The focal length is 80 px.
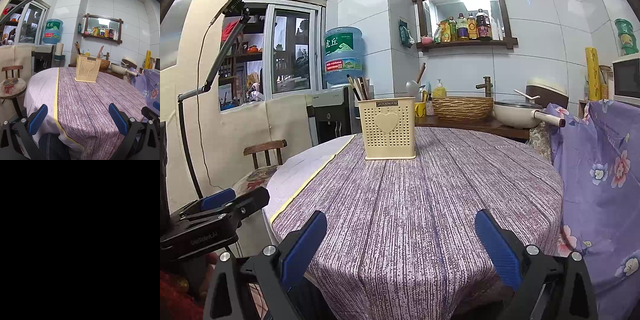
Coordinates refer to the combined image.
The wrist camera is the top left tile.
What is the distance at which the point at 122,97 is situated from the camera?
324 millimetres

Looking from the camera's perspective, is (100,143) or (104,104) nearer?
(100,143)

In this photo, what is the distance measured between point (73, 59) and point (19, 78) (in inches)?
34.73

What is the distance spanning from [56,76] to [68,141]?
39.3 cm

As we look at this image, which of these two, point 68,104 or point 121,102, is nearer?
point 68,104

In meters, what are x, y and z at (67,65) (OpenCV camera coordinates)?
(-0.198, -0.217, 1.142)

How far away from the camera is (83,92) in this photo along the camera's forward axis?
33.2 centimetres

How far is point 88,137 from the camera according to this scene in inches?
5.94

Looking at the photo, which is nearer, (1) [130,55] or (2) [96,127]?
(2) [96,127]

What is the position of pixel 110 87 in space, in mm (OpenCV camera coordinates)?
(185, 43, 437)

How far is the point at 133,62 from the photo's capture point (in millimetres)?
1014

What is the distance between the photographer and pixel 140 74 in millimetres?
828

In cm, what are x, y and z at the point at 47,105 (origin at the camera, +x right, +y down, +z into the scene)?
(-9.9, 7.7, 20.6)

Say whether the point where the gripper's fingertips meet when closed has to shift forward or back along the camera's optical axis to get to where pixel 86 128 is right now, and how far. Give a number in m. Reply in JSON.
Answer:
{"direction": "forward", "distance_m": 0.023}

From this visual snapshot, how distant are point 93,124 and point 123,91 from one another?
335 mm

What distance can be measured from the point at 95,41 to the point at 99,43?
100 mm

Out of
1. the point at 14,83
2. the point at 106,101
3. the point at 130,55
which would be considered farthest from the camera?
the point at 130,55

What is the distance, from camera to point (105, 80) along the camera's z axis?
55.5 cm

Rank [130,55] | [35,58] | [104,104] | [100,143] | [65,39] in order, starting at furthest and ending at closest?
[130,55]
[65,39]
[35,58]
[104,104]
[100,143]

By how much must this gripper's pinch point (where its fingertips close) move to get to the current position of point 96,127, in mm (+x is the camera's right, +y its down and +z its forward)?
(44, 78, 29)

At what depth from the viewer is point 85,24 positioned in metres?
1.196

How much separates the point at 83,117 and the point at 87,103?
0.240 feet

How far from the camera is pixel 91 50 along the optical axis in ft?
4.430

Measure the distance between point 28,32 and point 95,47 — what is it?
1184mm

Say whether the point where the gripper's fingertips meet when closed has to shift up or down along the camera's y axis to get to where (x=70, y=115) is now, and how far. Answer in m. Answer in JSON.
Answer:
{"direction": "down", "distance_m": 0.057}

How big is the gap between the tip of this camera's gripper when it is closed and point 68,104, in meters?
0.114

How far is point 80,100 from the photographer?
10.40 inches
